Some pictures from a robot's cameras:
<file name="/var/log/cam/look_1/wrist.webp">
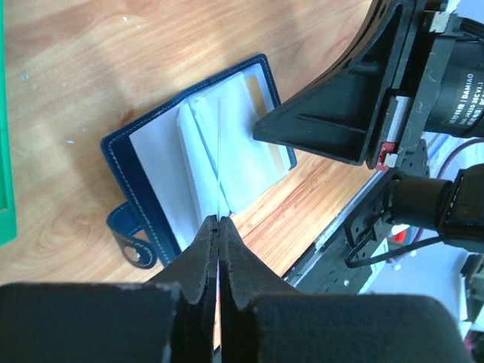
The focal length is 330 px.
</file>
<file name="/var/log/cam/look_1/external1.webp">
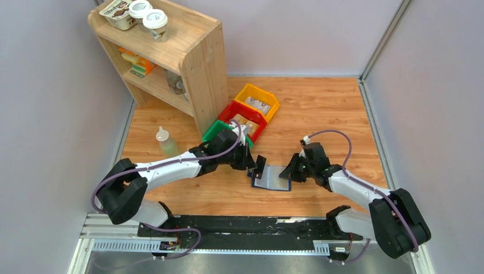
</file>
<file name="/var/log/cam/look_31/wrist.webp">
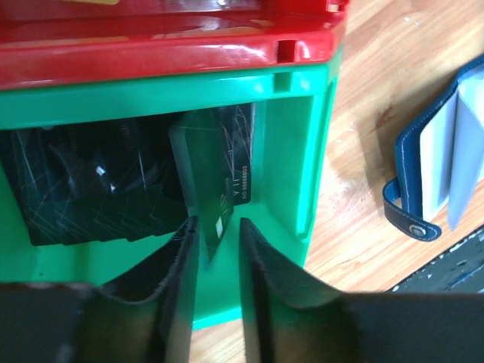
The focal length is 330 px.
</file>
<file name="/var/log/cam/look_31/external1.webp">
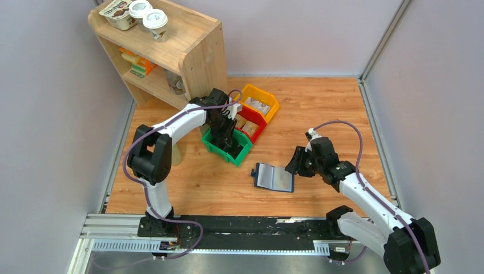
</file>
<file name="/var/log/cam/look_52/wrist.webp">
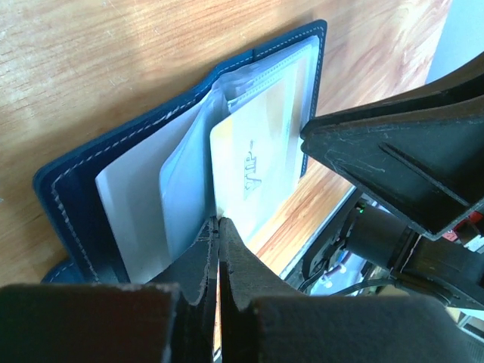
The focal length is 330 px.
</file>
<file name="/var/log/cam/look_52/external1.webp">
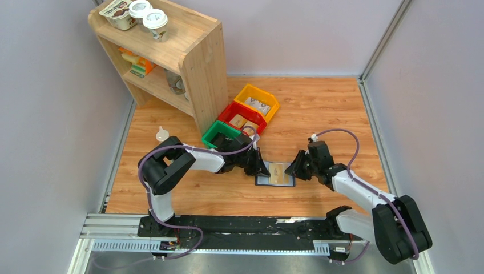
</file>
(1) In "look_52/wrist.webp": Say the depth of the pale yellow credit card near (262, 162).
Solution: Approx. 16.5 cm
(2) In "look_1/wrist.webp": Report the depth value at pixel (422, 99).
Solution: Approx. 19.1 cm
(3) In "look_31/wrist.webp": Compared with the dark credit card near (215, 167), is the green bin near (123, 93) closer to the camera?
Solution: Yes
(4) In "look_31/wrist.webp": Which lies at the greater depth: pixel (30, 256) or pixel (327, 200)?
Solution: Pixel (327, 200)
